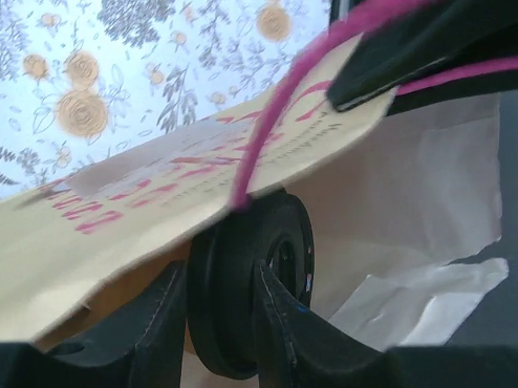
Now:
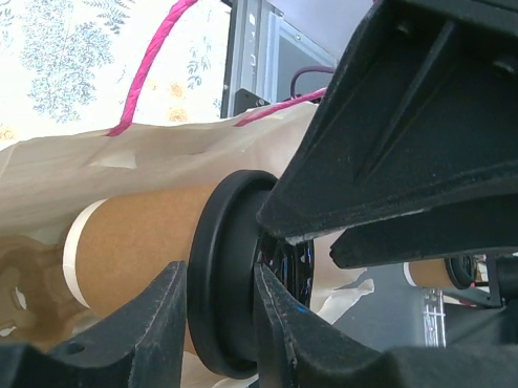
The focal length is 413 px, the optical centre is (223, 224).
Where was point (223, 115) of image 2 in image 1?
[334, 10]
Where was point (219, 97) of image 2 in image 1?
out of view
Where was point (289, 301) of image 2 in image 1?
on the gripper
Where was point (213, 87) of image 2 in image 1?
out of view
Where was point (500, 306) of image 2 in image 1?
out of view
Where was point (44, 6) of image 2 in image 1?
out of view
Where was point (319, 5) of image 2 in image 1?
out of view
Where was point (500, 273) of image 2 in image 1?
out of view
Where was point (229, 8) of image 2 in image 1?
out of view
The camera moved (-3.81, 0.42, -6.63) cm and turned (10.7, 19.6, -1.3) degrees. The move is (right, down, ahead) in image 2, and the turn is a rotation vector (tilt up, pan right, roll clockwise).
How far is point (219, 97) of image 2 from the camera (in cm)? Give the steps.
In image 1: out of view, so can't triangulate
Depth ≈ 57.5 cm
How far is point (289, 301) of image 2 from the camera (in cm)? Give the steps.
In image 1: it moves with the camera, so can't triangulate
Depth ≈ 10.5 cm
